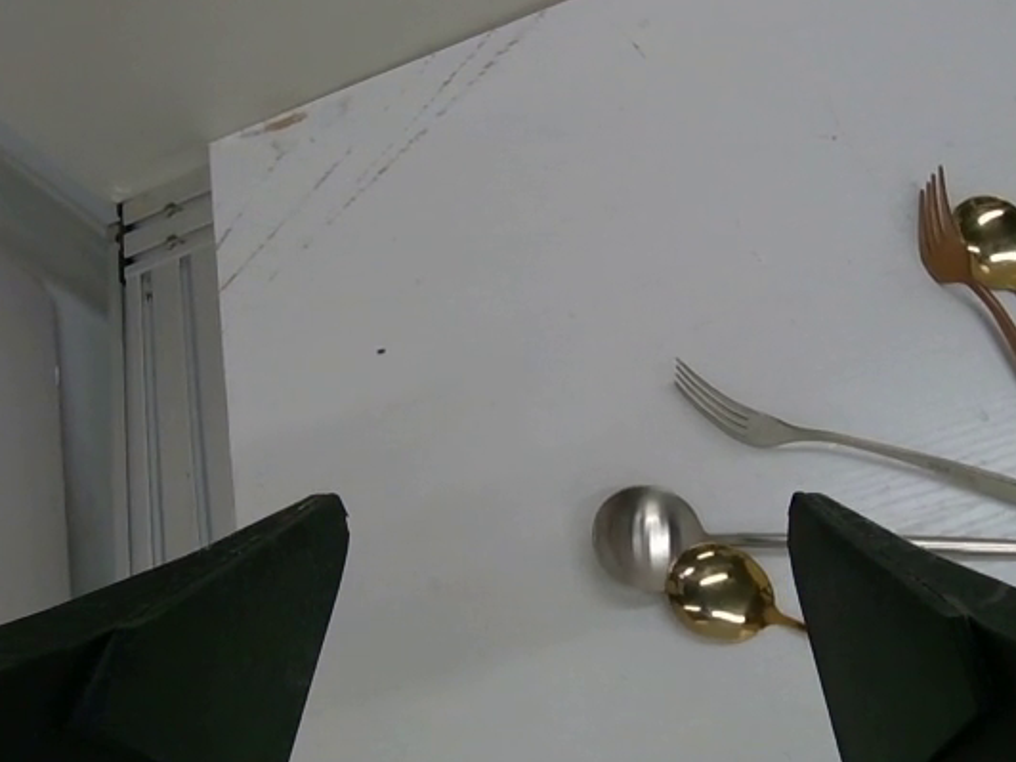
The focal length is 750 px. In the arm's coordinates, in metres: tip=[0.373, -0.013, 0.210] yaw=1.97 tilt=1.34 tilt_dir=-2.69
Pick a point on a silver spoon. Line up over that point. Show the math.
Silver spoon: at (646, 524)
Spot straight below the gripper: (672, 654)
Offset right in the picture: about -0.006 m
Offset up in the picture: about 0.051 m
Picture right, in the arm's axes = (cos(yaw), sin(yaw)) = (cos(1.97), sin(1.97)) = (-0.389, 0.921)
Picture up, in the arm's axes = (-sin(yaw), cos(yaw)) = (-0.921, -0.389)
Move = offset right * picture right + offset up * picture up = -0.006 * (-0.389, 0.921) + 0.051 * (-0.921, -0.389) = (-0.045, -0.025) m
New position = tip + move = (0.373, -0.013) + (-0.045, -0.025) = (0.328, -0.038) m
Length of the move = sqrt((-0.045)^2 + (-0.025)^2) = 0.051 m
Lined up before moving (within 0.02 m)? 0.051 >= 0.02, so no
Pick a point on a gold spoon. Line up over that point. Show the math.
Gold spoon: at (719, 589)
Spot straight below the gripper: (672, 654)
Offset right in the picture: about 0.023 m
Offset up in the picture: about 0.022 m
Picture right, in the arm's axes = (cos(yaw), sin(yaw)) = (cos(1.97), sin(1.97)) = (-0.389, 0.921)
Picture up, in the arm's axes = (-sin(yaw), cos(yaw)) = (-0.921, -0.389)
Move = offset right * picture right + offset up * picture up = 0.023 * (-0.389, 0.921) + 0.022 * (-0.921, -0.389) = (-0.029, 0.013) m
New position = tip + move = (0.373, -0.013) + (-0.029, 0.013) = (0.344, 0.000) m
Length of the move = sqrt((-0.029)^2 + 0.013^2) = 0.032 m
Lined up before moving (within 0.02 m)? 0.032 >= 0.02, so no
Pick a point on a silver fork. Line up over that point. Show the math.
Silver fork: at (743, 423)
Spot straight below the gripper: (672, 654)
Offset right in the picture: about 0.040 m
Offset up in the picture: about 0.103 m
Picture right, in the arm's axes = (cos(yaw), sin(yaw)) = (cos(1.97), sin(1.97)) = (-0.389, 0.921)
Picture up, in the arm's axes = (-sin(yaw), cos(yaw)) = (-0.921, -0.389)
Move = offset right * picture right + offset up * picture up = 0.040 * (-0.389, 0.921) + 0.103 * (-0.921, -0.389) = (-0.110, -0.003) m
New position = tip + move = (0.373, -0.013) + (-0.110, -0.003) = (0.263, -0.016) m
Length of the move = sqrt((-0.110)^2 + (-0.003)^2) = 0.110 m
Lined up before moving (within 0.02 m)? 0.110 >= 0.02, so no
